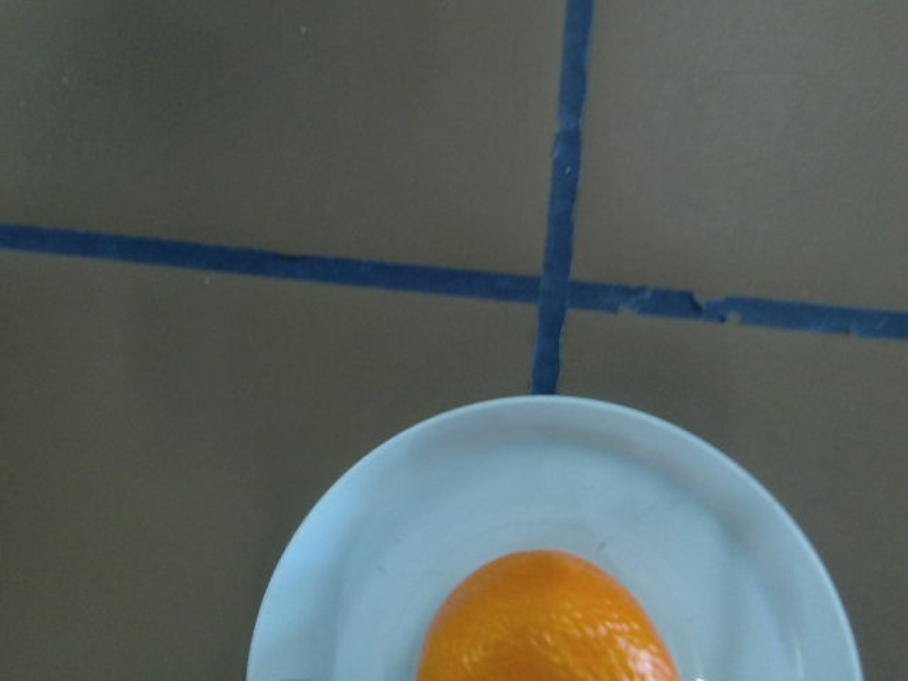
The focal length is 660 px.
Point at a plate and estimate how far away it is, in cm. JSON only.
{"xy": [426, 511], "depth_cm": 21.8}
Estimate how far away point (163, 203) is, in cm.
24.5
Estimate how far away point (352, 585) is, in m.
0.217
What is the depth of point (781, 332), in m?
0.222
